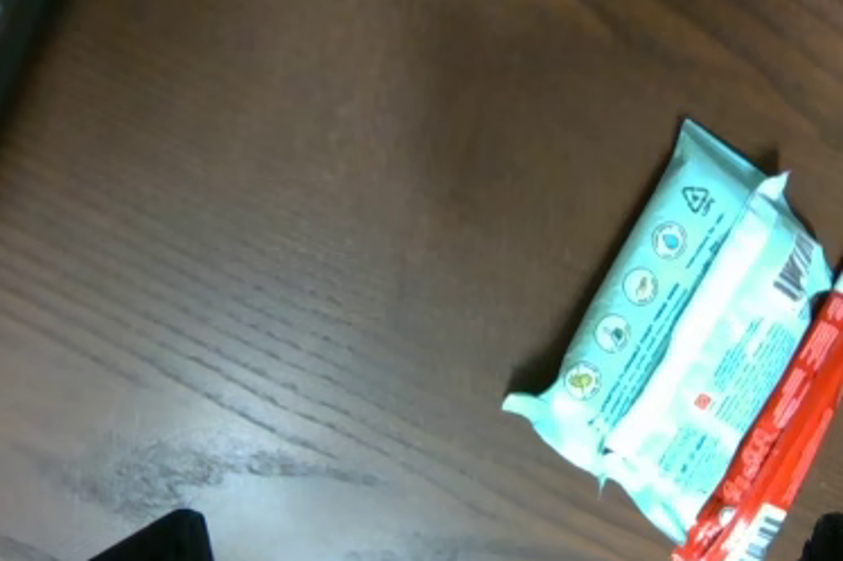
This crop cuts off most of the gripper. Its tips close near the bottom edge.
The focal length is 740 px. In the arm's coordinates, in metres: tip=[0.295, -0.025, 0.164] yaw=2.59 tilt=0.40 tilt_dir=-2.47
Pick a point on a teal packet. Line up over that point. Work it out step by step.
Teal packet: pixel (699, 314)
Where the gripper would land: (428, 346)
Gap right in the picture ≈ 0.092 m
Gap up in the picture ≈ 0.014 m
Picture right, in the arm's axes = (cos(yaw), sin(yaw)) = (cos(2.59), sin(2.59)) = (-0.852, 0.524)
Picture up, in the arm's axes = (-sin(yaw), cos(yaw)) = (-0.524, -0.852)
Move = gap right · picture right + gap up · picture up = 0.092 · (-0.852, 0.524) + 0.014 · (-0.524, -0.852) = (-0.086, 0.036) m
Goal = tip + move = (0.295, -0.025) + (-0.086, 0.036) = (0.209, 0.011) m
Distance to move = √((-0.086)² + 0.036²) = 0.093 m
Already lined up (within 0.02 m)? 0.093 ≥ 0.02, so no
